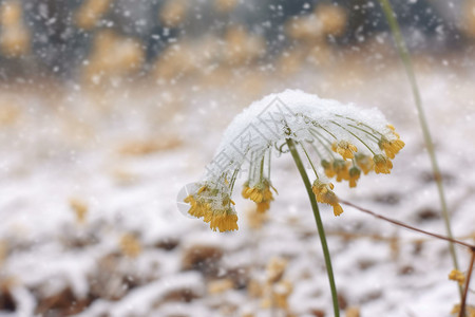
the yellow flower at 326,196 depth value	22.1 cm
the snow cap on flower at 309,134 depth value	23.6 cm
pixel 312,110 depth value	23.7 cm
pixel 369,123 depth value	23.6 cm
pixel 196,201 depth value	23.1 cm
